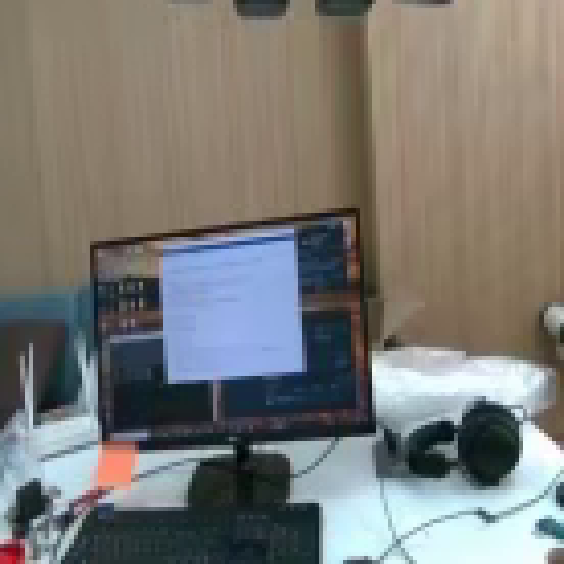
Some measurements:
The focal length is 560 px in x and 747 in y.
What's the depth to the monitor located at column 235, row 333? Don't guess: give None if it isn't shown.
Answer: roughly 1.1 m
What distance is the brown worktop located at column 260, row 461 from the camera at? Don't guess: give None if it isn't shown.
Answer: None
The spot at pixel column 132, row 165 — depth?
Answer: roughly 2.7 m
